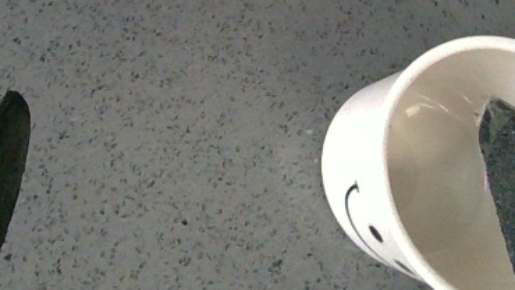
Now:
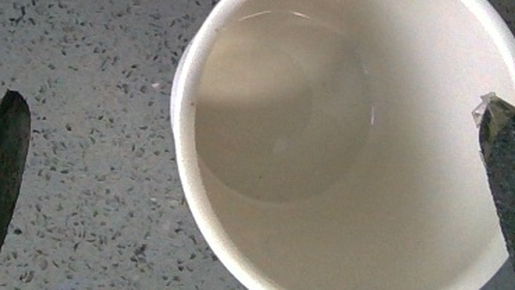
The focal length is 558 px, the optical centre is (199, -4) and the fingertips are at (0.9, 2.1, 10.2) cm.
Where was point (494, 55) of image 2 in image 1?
out of view
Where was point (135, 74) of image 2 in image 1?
[295, 119]
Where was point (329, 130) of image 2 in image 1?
[448, 201]
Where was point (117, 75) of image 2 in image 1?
[281, 117]
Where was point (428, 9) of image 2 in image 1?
out of view
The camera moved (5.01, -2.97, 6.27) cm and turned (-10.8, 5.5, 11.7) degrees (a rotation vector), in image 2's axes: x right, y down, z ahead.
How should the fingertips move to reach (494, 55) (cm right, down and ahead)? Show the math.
Match in image 1: out of view, so can't triangulate
Estimated depth ≈ 14.1 cm
Right of the camera = (x − centre x) × depth / focal length = (494 − 199) × 14.1 / 558 = 7.5 cm
Down from the camera = (y − centre y) × depth / focal length = (55 − (-4)) × 14.1 / 558 = 1.5 cm
From the fingertips = (right, down, depth) − fingertips = (7.5, 1.5, 14.1) − (0.9, 2.1, 10.2) = (6.6, -0.6, 3.9) cm
Between the fingers? no
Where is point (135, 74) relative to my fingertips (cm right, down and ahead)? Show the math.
Match in image 1: (295, 119)
Lens distortion: small
Without the rotation = (295, 119) rotated by (10.8, -5.5, -11.7) degrees = (251, -4)
Disparity in x = 251 − 135 = 116 px
Pixels from centre = 251 − 199 = 52 px
Depth = (focal length × move right − pixels from centre × move ahead) / disparity = (558 × 5.01 − 52 × 6.27) / 116 = (2795.58 − 326.04) / 116 = 2469.54 / 116 = 21.3 cm
Right of the camera = (x − centre x) × depth / focal length = (135 − 199) × 21.3 / 558 = -2.4 cm
Down from the camera = (y − centre y) × depth / focal length = (74 − (-4)) × 21.3 / 558 = 3.0 cm
From the fingertips = (right, down, depth) − fingertips = (-2.4, 3.0, 21.3) − (0.9, 2.1, 10.2) = (-3.3, 0.9, 11.1) cm
Between the fingers? no
